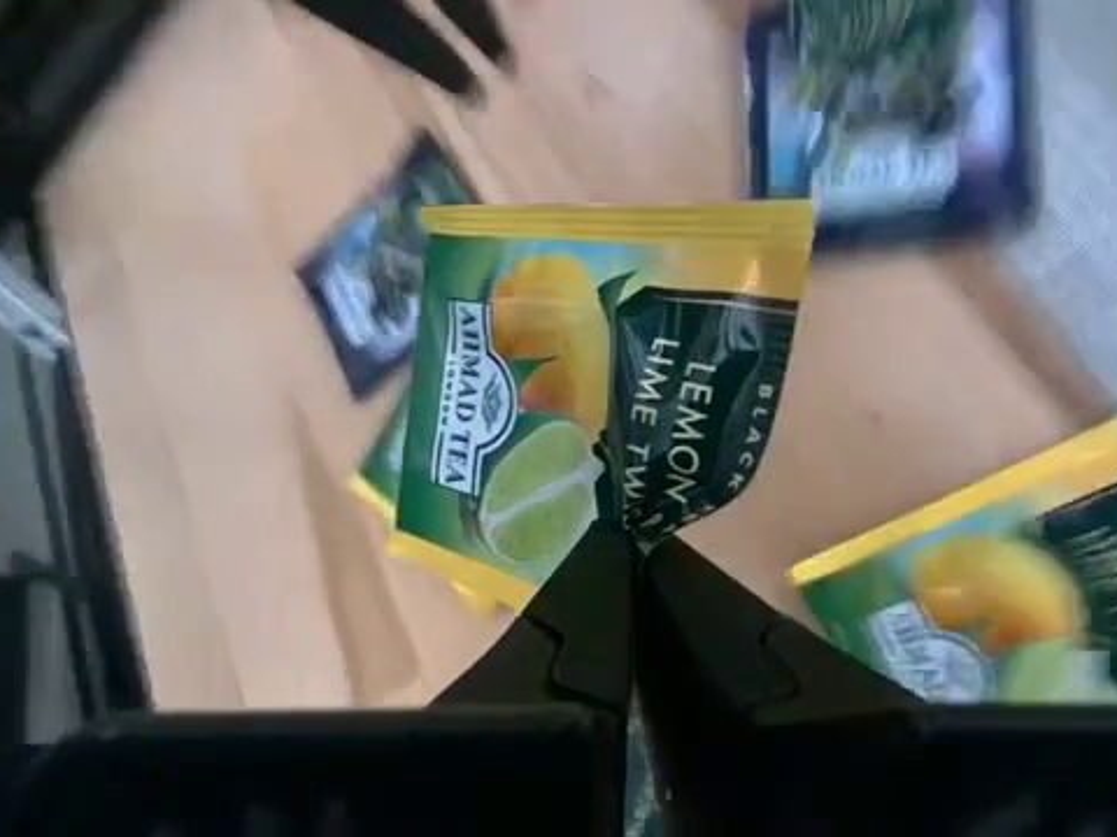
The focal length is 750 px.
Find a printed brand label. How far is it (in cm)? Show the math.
Position in the image: (475, 405)
Endpoints: (468, 493), (489, 308)
Size in pixels = √((489 - 468)² + (493 - 308)²) = 186 px
Physical size ≈ 3.1 cm
Depth = focal length · physical size / size in pixels = 750 · 3.1 / 186 = 12.5 cm
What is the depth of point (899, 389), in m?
0.17
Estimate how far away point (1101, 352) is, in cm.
15.6
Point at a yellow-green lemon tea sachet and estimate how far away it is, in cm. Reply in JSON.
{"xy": [606, 333], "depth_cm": 11.2}
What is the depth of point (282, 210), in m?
0.30
